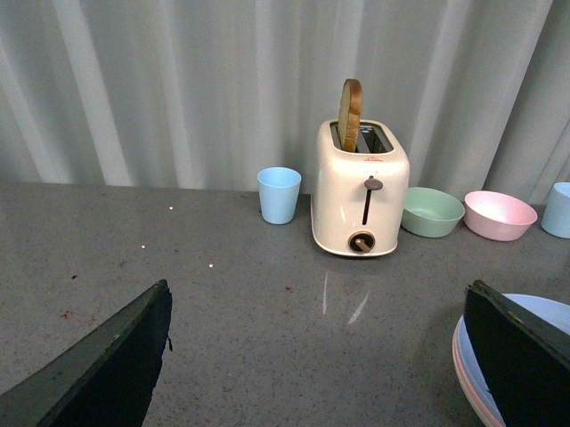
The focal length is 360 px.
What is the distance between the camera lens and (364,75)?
25.21 inches

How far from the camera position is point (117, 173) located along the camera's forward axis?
0.750 m

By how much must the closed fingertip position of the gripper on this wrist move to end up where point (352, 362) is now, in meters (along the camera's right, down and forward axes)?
(0.069, 0.144, 0.305)

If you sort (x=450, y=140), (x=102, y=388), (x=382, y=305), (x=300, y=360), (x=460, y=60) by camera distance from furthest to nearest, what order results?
(x=450, y=140) > (x=460, y=60) > (x=382, y=305) > (x=300, y=360) > (x=102, y=388)

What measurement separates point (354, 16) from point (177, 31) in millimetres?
294

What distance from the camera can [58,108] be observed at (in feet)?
2.315

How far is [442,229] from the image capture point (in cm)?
61.8

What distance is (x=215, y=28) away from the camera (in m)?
0.605

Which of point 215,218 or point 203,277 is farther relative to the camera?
point 215,218

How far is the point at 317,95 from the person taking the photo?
660 mm

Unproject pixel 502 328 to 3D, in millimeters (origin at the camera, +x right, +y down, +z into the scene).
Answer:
(52, 26, 84)

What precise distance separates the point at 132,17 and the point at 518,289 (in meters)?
0.760

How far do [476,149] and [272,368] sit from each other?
0.553m

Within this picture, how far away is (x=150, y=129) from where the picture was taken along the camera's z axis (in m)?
0.718

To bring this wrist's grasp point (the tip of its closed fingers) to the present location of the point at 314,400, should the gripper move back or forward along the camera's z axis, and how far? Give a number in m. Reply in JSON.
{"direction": "forward", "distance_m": 0.264}

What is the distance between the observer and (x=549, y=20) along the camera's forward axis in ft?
1.877

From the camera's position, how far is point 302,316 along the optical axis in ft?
1.527

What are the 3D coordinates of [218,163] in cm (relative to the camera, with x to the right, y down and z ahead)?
(-13.8, -11.7, 74.8)

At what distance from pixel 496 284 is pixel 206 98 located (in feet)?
1.929

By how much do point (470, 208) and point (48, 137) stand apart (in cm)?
83.3

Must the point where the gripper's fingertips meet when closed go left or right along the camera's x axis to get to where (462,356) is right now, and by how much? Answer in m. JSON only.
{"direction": "right", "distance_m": 0.180}

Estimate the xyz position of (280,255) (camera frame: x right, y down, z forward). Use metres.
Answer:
(-0.006, 0.060, 0.575)

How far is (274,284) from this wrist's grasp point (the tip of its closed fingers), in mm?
422

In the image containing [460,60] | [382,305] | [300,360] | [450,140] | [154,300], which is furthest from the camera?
[450,140]

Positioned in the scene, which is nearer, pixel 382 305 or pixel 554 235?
pixel 382 305

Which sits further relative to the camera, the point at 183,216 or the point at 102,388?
the point at 183,216

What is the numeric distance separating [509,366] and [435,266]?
0.517 m
